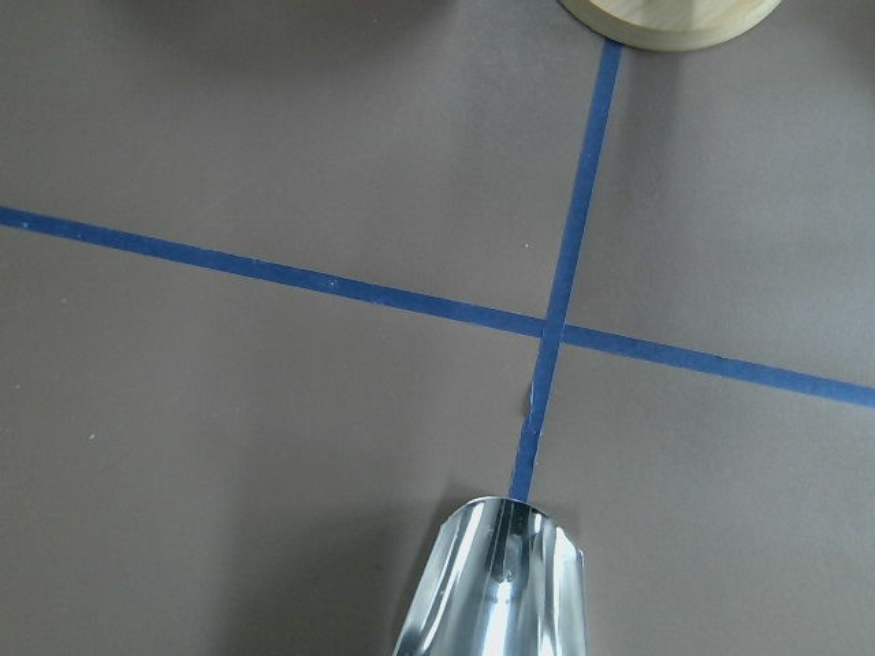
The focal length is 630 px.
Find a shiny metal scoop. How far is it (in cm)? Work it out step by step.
Location: (499, 593)
Edge pixels: (421, 576), (583, 576)
Apparent size = 583 − 421 = 162 px
Physical size ≈ 8.2 cm
Depth = focal length × physical size / apparent size = 630 × 8.2 / 162 = 31.9 cm
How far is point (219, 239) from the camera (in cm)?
33.8
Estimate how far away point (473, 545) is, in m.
0.311
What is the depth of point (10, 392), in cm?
33.6
